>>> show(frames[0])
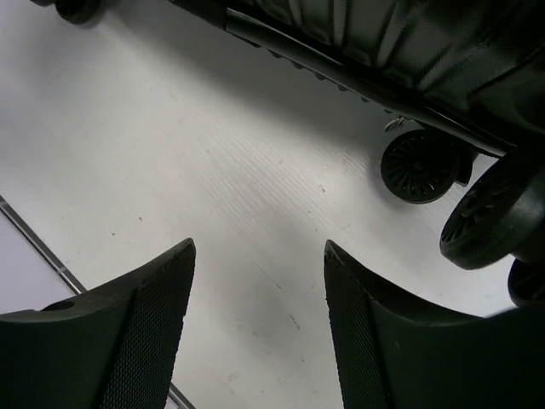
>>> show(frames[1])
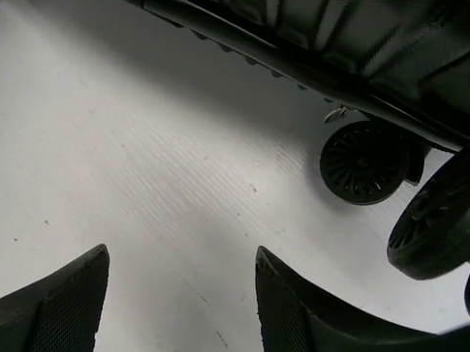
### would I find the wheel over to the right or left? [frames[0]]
right

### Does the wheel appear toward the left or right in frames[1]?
right

